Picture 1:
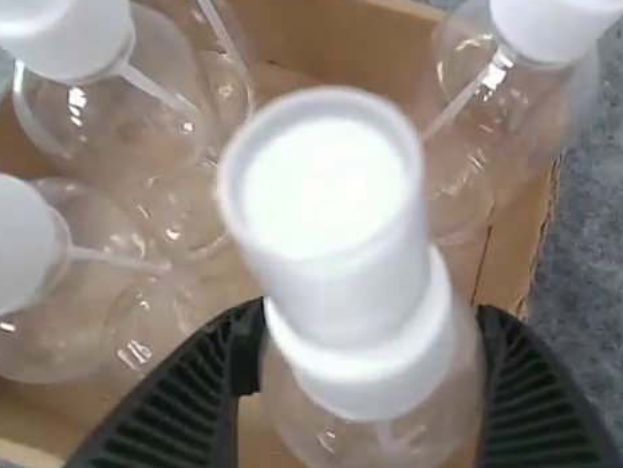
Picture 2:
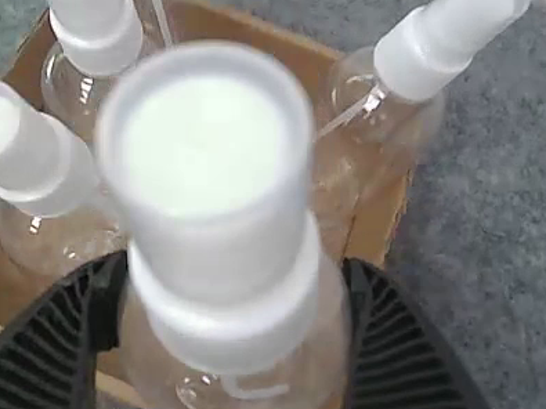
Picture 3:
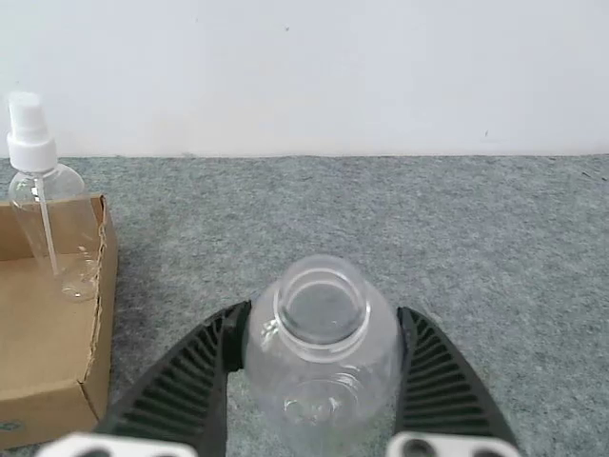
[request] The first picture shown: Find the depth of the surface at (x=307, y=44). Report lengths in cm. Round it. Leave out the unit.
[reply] 26
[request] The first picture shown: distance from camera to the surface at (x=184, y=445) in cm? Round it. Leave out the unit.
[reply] 9
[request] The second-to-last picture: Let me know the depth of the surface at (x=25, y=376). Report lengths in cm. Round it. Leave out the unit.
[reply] 9
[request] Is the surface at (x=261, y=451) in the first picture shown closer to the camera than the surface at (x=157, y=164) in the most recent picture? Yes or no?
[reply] yes
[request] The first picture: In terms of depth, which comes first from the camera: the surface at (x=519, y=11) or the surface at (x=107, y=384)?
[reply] surface at (x=519, y=11)
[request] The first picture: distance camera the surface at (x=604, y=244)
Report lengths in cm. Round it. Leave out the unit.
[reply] 26
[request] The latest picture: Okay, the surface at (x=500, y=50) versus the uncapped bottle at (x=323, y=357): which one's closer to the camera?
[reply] uncapped bottle at (x=323, y=357)
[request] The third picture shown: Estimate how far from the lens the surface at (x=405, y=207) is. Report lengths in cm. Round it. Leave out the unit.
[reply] 47
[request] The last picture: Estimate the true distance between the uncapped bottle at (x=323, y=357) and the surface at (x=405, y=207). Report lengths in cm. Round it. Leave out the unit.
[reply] 38
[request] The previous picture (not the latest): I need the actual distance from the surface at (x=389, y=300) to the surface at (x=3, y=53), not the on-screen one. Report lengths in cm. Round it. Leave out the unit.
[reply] 30
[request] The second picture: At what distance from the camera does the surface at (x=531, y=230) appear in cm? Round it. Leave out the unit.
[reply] 36
